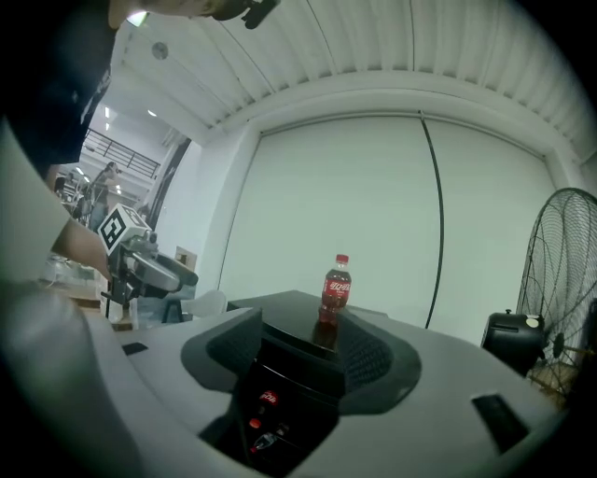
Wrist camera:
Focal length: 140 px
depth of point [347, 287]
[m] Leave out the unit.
0.291

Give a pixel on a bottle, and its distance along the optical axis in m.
[336, 291], 0.284 metres

